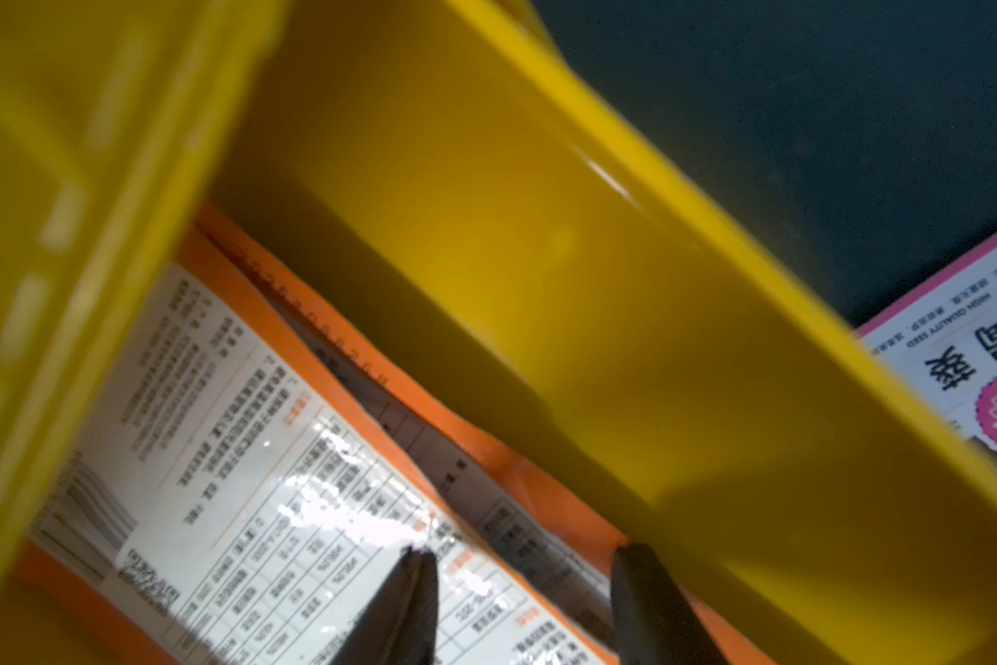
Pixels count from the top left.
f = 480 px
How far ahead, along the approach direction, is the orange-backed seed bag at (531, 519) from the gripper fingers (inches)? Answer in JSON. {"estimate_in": 0.4}
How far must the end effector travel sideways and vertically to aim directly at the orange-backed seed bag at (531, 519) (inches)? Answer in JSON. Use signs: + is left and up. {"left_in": 0.1, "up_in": 0.3}
